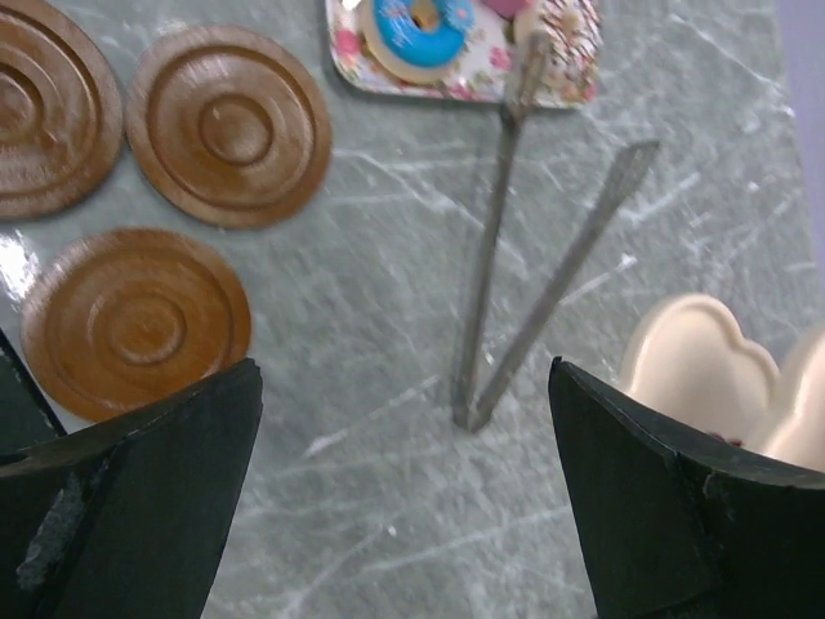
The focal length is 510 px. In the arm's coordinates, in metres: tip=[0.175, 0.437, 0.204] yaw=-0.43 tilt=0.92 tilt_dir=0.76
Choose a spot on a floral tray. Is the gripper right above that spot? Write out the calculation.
Floral tray: pixel (482, 70)
Spot straight below the gripper: (287, 324)
Gap right in the image ≈ 0.137 m
Gap up in the image ≈ 0.177 m
Image right, in the arm's axes = (cos(yaw), sin(yaw)) = (cos(-0.43), sin(-0.43)) = (0.909, -0.417)
Image up, in the arm's axes = (-sin(yaw), cos(yaw)) = (0.417, 0.909)
Move = gap right * image right + gap up * image up = 0.137 * (0.909, -0.417) + 0.177 * (0.417, 0.909) = (0.198, 0.104) m
Goal = tip + move = (0.175, 0.437) + (0.198, 0.104) = (0.373, 0.541) m
Length of the move = sqrt(0.198^2 + 0.104^2) = 0.224 m
Lined up (within 0.02 m)? 0.224 >= 0.02, so no
